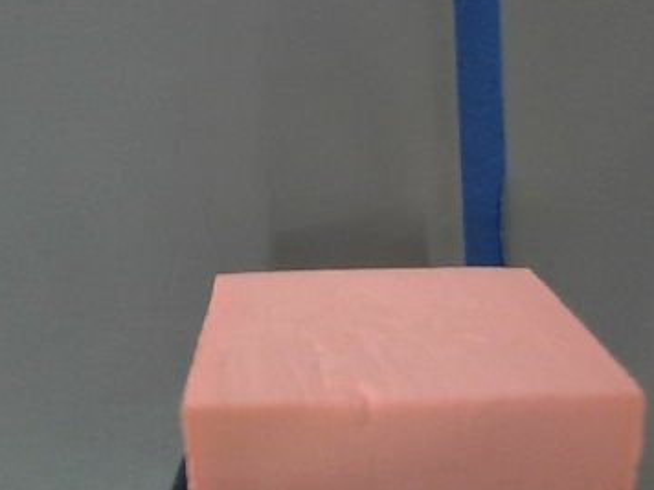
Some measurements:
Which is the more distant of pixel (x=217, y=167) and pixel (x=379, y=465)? pixel (x=217, y=167)
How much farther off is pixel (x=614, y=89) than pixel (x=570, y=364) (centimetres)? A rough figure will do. 6
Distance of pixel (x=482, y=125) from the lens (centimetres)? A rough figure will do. 19
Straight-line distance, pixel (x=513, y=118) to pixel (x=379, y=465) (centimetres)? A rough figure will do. 10
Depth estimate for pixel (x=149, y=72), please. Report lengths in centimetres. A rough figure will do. 19
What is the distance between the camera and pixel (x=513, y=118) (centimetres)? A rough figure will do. 19
